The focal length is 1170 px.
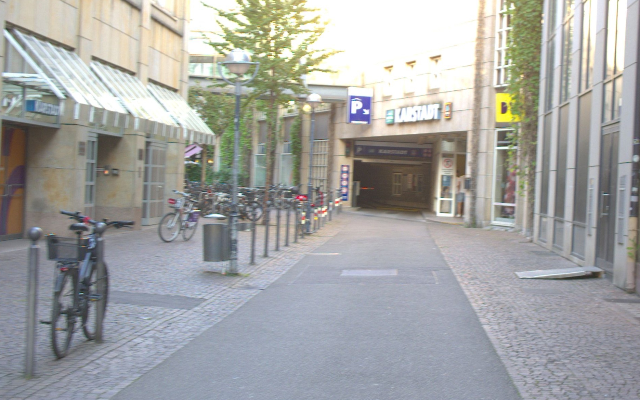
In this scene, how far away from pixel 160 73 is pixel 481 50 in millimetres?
13693

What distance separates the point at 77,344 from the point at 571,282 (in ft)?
34.2

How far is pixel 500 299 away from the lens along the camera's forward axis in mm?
15355

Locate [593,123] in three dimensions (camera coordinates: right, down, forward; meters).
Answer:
(5.00, -1.39, 21.43)

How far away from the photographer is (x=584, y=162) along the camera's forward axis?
22.2m

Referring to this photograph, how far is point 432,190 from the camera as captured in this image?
5653 cm

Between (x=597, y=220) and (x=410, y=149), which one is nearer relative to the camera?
(x=597, y=220)

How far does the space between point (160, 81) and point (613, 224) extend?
1520 centimetres

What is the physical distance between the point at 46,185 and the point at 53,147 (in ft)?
2.60

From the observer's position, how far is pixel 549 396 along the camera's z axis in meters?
8.55

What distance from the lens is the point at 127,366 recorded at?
9470mm

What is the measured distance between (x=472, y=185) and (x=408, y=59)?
5.61 metres

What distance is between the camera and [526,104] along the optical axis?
108ft

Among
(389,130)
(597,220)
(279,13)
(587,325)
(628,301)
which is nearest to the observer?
(587,325)

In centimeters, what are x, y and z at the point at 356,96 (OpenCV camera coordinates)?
(156, -441, 5025)

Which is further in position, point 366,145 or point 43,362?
point 366,145

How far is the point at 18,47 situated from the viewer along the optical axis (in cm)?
2028

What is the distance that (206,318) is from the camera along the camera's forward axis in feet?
43.4

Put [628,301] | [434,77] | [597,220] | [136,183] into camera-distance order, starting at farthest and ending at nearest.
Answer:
[434,77], [136,183], [597,220], [628,301]

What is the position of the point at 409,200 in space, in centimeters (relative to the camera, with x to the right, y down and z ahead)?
(453, 1, 5949)

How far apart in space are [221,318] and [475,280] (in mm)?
6042

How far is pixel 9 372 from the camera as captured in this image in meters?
8.82

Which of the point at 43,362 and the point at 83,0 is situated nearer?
the point at 43,362
